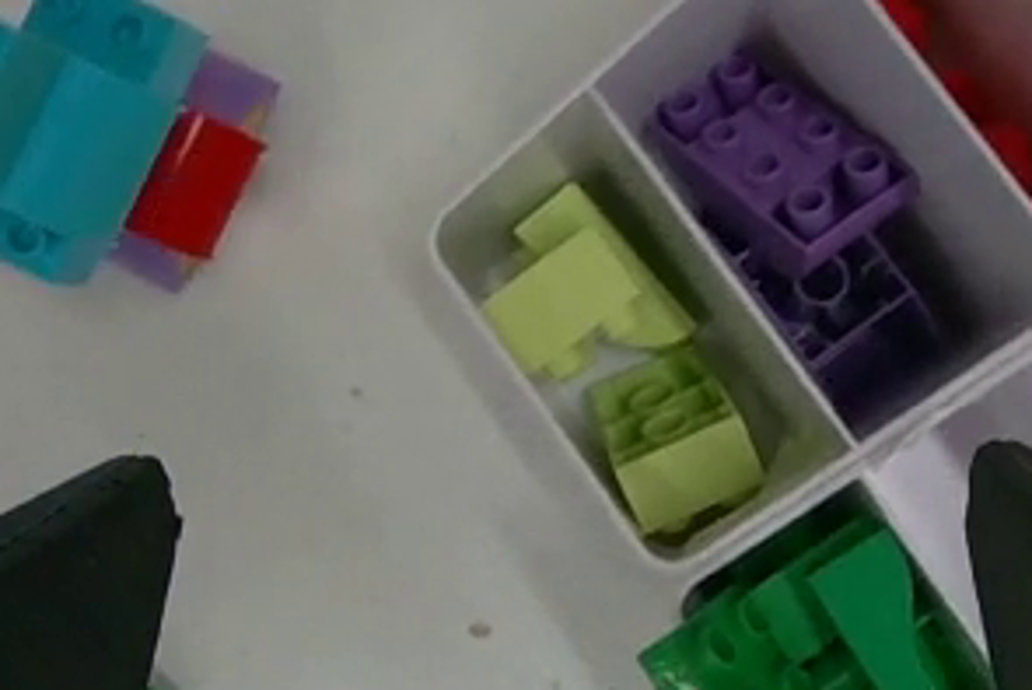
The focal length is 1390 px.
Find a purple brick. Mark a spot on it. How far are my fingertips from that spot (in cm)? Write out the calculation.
Where the fingertips would meet: at (566, 483), depth ≈ 14.9 cm
Purple brick: at (760, 152), depth ≈ 31.0 cm
Ahead = object depth - fingertip depth = 31.0 - 14.9 = 16.1 cm
Right of the fingertips ≈ 3.8 cm
Down from the fingertips ≈ -5.3 cm
Total distance = √(ahead² + right² + down²) = √(16.1² + 3.8² + (-5.3)²) = 17.4 cm
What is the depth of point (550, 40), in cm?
38.0
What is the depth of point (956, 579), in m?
0.356
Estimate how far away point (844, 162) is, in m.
0.301
